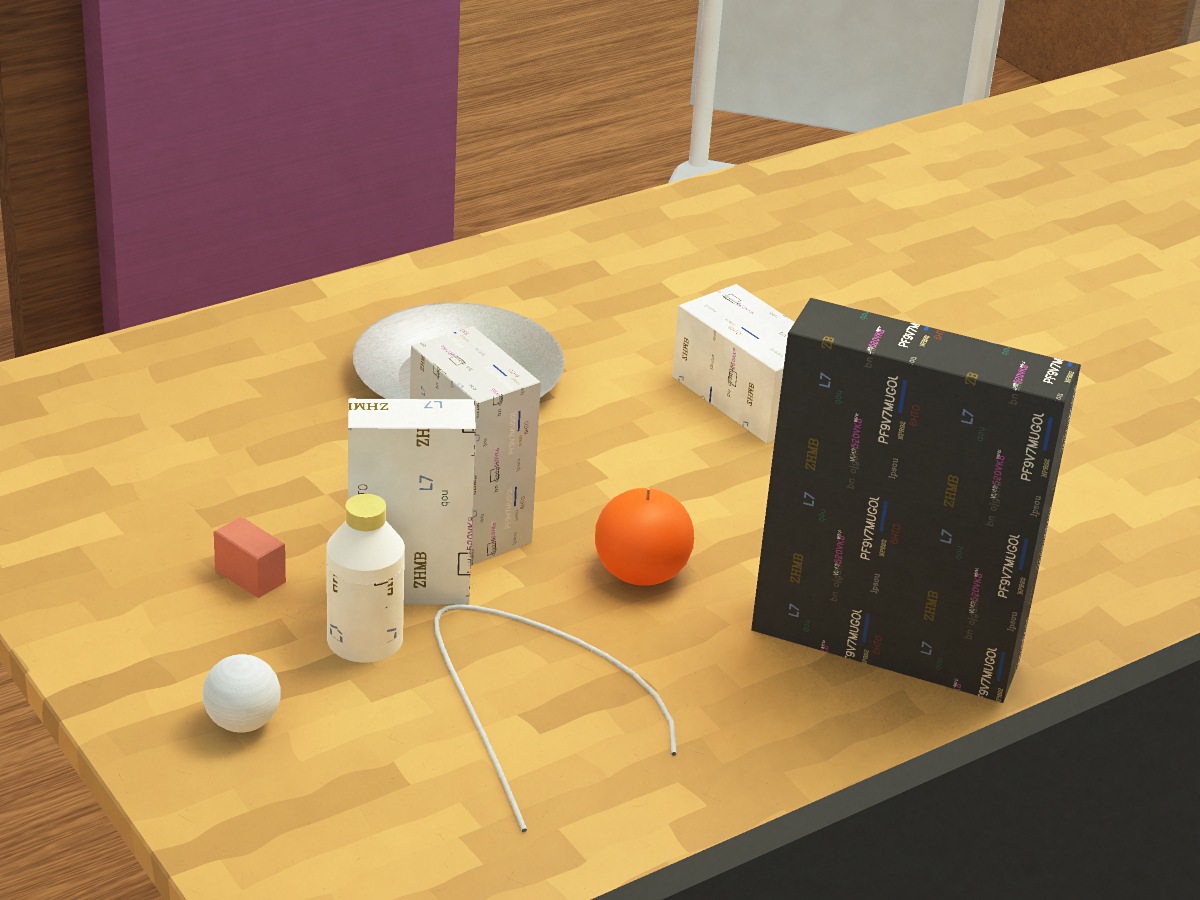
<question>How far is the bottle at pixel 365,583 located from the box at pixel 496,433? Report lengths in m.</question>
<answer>0.17</answer>
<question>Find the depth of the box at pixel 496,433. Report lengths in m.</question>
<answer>1.87</answer>
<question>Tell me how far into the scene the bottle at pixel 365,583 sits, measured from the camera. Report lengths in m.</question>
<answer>1.78</answer>
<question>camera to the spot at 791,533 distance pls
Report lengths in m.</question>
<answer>1.82</answer>
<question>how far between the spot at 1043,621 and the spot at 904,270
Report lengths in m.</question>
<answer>0.56</answer>
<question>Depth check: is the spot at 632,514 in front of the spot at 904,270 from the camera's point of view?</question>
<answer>Yep</answer>
